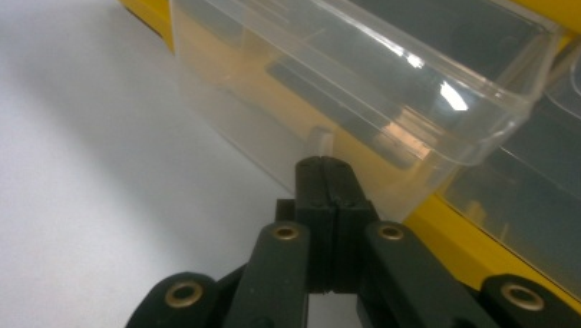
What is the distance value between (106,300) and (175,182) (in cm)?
5.7

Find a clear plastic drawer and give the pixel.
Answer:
(360, 80)

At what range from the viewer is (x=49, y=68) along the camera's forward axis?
18.2 cm

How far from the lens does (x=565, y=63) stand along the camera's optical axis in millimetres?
86

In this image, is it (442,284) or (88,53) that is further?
(88,53)

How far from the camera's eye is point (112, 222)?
13.7cm

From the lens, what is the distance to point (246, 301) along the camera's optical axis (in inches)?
1.99

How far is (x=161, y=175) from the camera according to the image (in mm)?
156

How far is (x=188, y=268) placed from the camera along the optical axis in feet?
0.433

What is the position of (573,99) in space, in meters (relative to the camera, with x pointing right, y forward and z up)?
(0.079, 0.086, 0.018)

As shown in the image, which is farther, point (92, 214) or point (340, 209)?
point (92, 214)

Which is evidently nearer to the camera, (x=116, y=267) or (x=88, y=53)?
(x=116, y=267)

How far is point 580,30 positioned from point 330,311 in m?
0.125

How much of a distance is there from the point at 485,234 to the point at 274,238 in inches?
4.59

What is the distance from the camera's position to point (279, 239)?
68mm

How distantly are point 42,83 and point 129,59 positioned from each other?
5.0cm

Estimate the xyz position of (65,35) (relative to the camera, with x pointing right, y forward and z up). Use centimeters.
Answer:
(-14.7, 20.2, 8.4)

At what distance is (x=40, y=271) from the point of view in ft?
0.395
